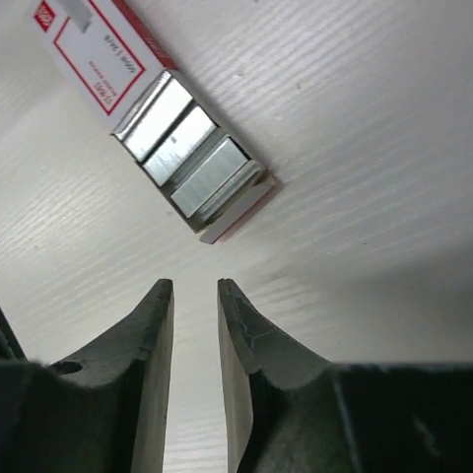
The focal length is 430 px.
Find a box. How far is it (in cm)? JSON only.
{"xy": [193, 160], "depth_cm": 17.0}
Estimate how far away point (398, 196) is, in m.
0.146
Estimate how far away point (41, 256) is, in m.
0.241
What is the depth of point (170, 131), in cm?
17.0
